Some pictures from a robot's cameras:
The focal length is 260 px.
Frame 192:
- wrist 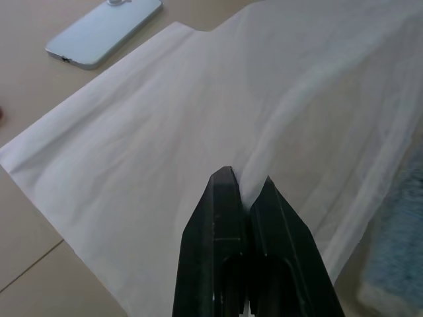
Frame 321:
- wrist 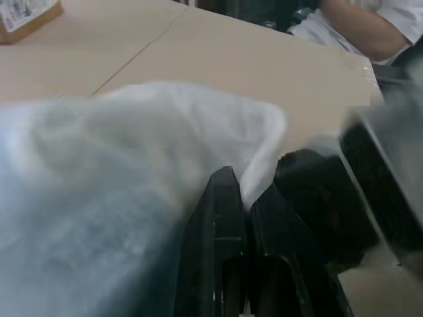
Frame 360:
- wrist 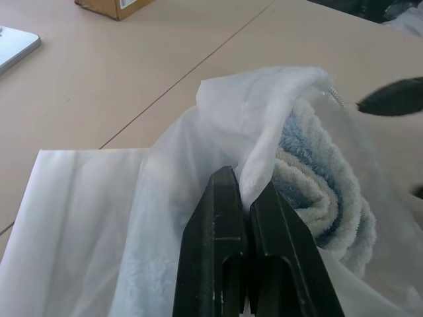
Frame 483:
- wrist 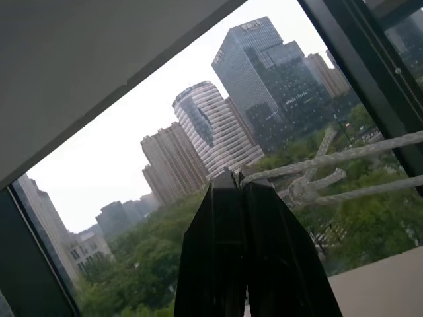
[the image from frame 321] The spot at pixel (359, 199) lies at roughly 9 centimeters from the camera.
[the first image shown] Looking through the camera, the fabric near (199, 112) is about 22 centimeters away.
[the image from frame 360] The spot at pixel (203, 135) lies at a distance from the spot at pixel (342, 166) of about 5 centimeters.
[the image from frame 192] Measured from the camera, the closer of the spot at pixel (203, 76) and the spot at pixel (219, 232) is the spot at pixel (219, 232).
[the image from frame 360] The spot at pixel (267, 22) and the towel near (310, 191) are 38 centimeters apart.
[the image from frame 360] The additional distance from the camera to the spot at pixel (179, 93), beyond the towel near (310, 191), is 19 centimeters.
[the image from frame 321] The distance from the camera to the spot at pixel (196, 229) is 6 centimeters.
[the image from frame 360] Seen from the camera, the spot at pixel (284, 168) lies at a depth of 9 centimeters.
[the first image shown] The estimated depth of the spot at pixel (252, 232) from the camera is 6 centimeters.
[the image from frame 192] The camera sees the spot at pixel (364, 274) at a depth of 13 centimeters.
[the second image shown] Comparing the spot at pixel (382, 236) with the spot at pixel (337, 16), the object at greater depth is the spot at pixel (337, 16).
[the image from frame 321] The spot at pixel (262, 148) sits 8 centimeters from the camera.
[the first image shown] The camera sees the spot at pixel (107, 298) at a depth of 15 centimeters.
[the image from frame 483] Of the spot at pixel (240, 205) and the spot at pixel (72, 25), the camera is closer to the spot at pixel (240, 205).
